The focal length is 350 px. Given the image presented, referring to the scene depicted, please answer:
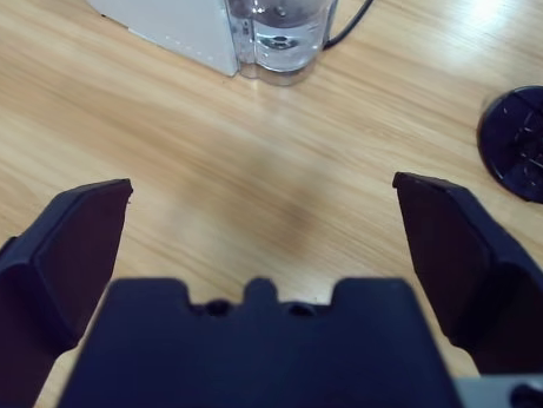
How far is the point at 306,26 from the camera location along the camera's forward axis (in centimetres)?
26.3

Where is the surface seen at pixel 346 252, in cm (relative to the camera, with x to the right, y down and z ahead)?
(6.5, 4.2, 30.6)

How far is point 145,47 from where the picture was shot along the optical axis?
351 mm

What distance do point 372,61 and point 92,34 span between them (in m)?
0.288

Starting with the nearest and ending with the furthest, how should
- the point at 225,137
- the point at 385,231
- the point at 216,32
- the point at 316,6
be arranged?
1. the point at 316,6
2. the point at 216,32
3. the point at 385,231
4. the point at 225,137

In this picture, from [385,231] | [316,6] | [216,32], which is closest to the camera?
[316,6]

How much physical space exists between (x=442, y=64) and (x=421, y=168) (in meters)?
0.108

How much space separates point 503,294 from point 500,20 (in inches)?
15.08

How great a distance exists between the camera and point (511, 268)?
0.072 m

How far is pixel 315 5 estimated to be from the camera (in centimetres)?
24.5

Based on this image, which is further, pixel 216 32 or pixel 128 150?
pixel 128 150

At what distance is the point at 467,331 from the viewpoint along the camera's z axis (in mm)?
84

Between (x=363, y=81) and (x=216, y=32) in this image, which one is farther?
(x=363, y=81)

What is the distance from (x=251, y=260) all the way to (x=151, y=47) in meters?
0.237

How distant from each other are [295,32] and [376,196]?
0.504 ft

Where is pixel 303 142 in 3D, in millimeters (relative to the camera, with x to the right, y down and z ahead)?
(30, -58, 328)

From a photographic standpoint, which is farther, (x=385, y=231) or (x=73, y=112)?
(x=73, y=112)

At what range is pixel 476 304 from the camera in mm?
79

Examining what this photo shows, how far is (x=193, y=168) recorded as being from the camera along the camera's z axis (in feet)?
1.064

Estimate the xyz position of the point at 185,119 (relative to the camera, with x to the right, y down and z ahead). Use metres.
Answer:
(-0.083, -0.081, 0.334)

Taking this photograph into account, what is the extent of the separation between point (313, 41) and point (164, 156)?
0.550 ft

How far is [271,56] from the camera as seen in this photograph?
0.967 ft

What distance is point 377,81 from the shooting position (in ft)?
1.111
